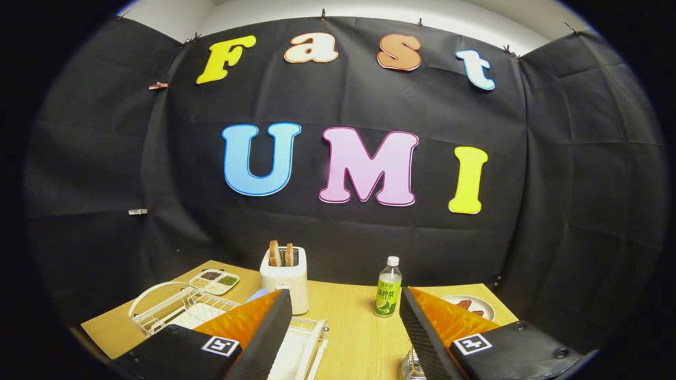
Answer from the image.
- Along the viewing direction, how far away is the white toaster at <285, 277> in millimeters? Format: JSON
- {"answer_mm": 502}
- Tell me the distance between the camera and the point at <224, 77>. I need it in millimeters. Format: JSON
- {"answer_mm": 786}
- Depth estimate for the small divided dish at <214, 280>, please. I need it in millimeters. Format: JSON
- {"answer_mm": 630}
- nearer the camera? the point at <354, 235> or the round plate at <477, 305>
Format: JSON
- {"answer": "round plate at <477, 305>"}
